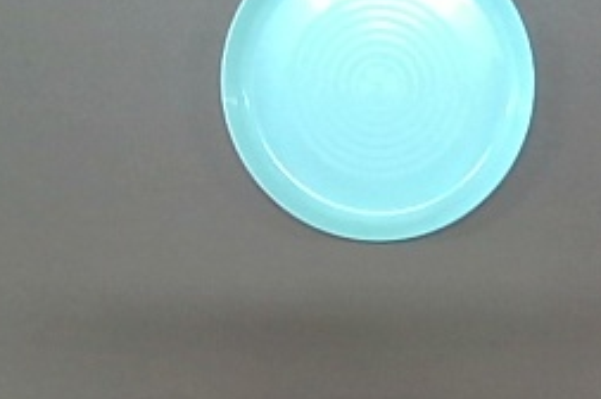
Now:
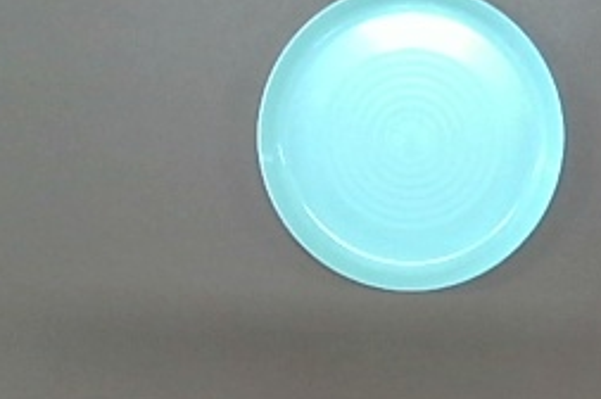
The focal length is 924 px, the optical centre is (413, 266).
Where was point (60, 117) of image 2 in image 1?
[21, 73]
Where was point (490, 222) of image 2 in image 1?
[462, 168]
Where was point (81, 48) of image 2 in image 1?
[39, 1]
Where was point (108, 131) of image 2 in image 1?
[69, 86]
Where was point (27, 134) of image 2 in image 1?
out of view
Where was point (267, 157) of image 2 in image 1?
[231, 105]
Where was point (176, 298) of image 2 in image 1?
[146, 254]
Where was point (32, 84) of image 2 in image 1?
out of view
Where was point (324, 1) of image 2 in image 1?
out of view
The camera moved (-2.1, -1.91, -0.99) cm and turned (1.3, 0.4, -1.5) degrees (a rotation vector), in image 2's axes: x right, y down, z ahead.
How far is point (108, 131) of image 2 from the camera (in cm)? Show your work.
Same point in image 1: (69, 86)
Lens distortion: small
Without the rotation = (69, 86) rotated by (-1.3, -0.4, 1.5) degrees = (68, 98)
Parallax in x = 68 - 108 = -40 px
Pixels from centre = 68 - 413 = -345 px
Depth = (focal length × move right - pixels from centre × move ahead) / parallax = (924 × (-2.1) - (-345) × (-0.99)) / (-40) = (-1940.4 - 341.55) / (-40) = -2281.95 / (-40) = 57.0 cm
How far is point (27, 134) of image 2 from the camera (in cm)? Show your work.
Same point in image 1: out of view, so can't triangulate
Estimated depth ≈ 56.4 cm
